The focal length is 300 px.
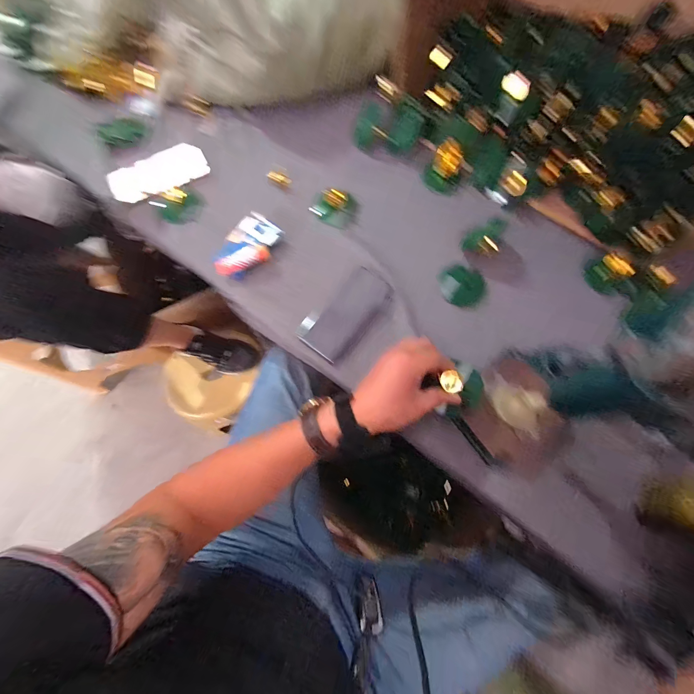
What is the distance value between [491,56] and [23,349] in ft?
4.409

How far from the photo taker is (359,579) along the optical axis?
50.0 centimetres

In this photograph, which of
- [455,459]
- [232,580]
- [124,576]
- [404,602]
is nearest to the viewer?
[124,576]

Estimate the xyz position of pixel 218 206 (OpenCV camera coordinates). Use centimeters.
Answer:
(-24.2, -26.5, 56.8)

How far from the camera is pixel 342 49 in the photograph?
541mm

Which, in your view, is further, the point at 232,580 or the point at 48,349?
the point at 48,349

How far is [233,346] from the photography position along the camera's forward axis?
82.0 cm

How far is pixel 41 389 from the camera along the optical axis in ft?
3.302

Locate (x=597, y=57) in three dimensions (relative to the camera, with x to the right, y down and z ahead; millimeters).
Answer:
(416, -480, 502)

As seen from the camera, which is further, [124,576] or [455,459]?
[455,459]

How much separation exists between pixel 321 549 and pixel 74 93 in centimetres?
106.7

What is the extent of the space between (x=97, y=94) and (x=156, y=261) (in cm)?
42.1

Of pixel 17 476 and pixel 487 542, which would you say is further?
pixel 17 476

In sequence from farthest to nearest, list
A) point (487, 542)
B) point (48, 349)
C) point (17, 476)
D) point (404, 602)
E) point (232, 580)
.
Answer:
point (17, 476) → point (48, 349) → point (487, 542) → point (404, 602) → point (232, 580)

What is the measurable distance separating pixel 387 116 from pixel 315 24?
0.176 m

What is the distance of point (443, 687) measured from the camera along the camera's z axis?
1.501ft

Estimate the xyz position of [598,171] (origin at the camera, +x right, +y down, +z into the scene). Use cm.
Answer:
(41.2, -28.8, 49.6)

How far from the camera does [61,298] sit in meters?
0.800

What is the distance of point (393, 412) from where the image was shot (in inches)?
13.15

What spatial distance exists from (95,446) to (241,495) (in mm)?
1185

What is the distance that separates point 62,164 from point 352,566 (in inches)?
40.33

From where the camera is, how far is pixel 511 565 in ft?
1.753

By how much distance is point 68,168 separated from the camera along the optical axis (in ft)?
2.261
